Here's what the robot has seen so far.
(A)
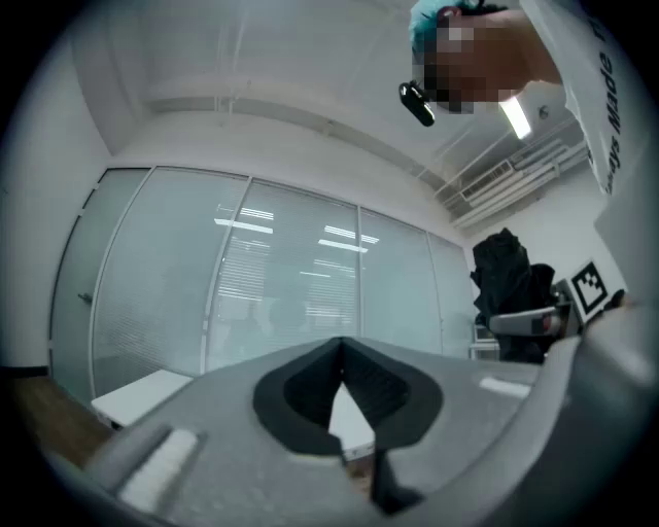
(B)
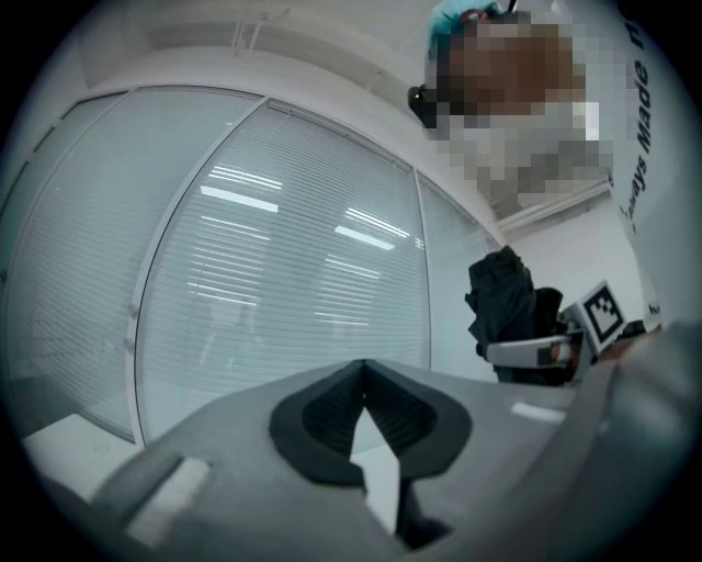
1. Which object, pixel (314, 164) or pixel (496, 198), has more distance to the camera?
pixel (496, 198)
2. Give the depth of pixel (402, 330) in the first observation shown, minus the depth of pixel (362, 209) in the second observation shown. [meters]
0.68 m
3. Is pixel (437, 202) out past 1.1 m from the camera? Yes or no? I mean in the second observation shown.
yes
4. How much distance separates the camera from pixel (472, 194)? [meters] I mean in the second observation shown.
2.04 m
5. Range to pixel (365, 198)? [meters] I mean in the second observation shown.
0.91 m
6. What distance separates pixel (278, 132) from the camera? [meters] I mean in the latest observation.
0.73 m
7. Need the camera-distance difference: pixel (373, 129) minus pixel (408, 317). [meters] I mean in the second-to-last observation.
0.26 m
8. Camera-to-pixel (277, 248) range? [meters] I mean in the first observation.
1.37 m
